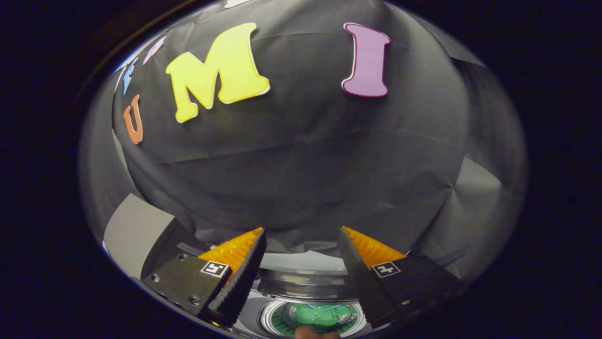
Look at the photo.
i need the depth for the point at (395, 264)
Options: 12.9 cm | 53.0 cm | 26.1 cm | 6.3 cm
6.3 cm
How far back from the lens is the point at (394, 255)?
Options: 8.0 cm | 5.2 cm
8.0 cm
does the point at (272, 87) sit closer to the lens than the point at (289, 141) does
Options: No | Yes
Yes
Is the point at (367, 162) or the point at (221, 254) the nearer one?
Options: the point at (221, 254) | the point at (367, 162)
the point at (221, 254)
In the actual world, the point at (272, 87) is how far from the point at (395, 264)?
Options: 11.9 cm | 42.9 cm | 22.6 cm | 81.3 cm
42.9 cm
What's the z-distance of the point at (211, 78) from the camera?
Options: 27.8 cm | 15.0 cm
27.8 cm
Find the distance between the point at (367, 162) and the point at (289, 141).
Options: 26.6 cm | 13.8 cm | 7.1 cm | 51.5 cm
26.6 cm
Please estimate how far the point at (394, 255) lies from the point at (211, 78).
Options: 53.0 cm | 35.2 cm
53.0 cm
